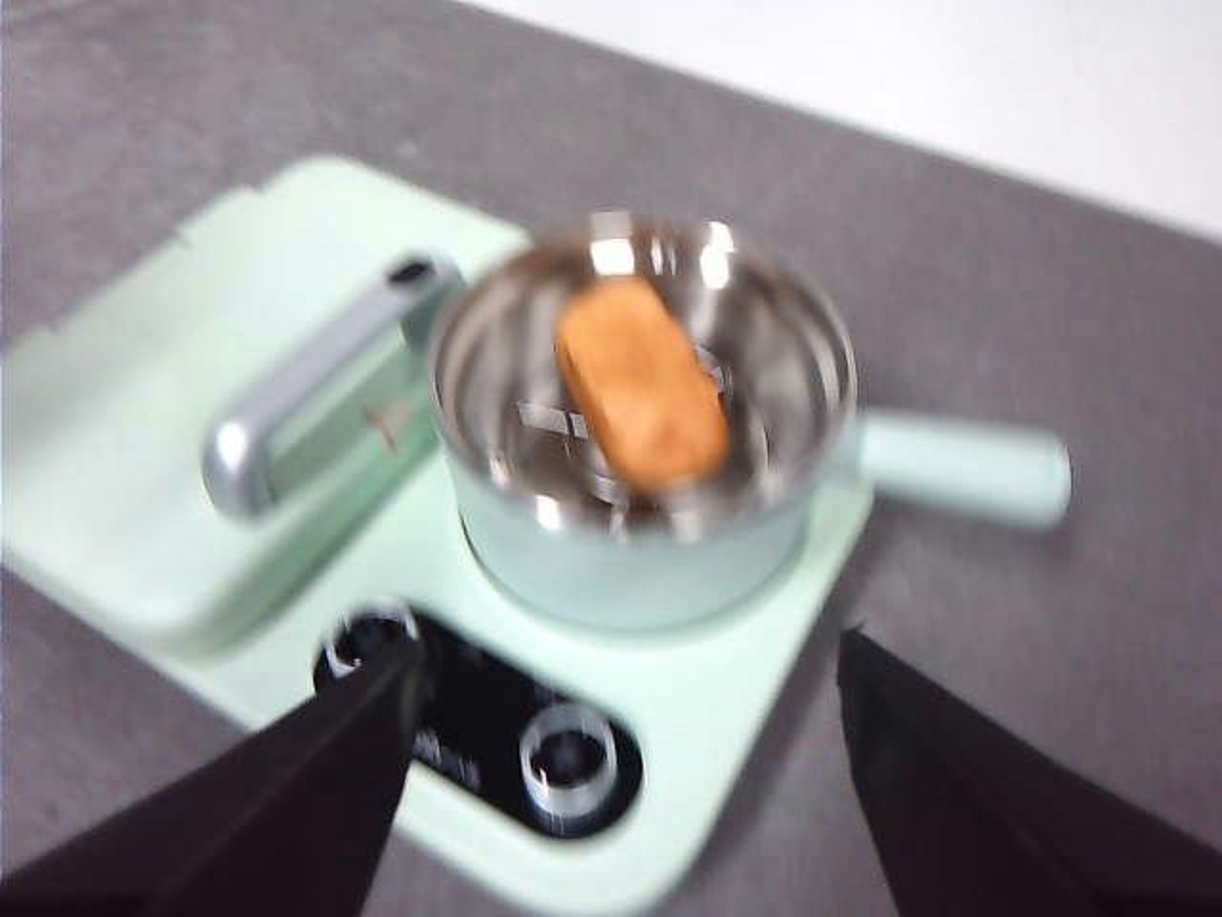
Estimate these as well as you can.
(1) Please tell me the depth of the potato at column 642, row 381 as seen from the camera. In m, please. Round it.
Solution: 0.32
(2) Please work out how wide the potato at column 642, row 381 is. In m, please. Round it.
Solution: 0.05
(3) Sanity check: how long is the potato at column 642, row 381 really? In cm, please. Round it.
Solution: 9
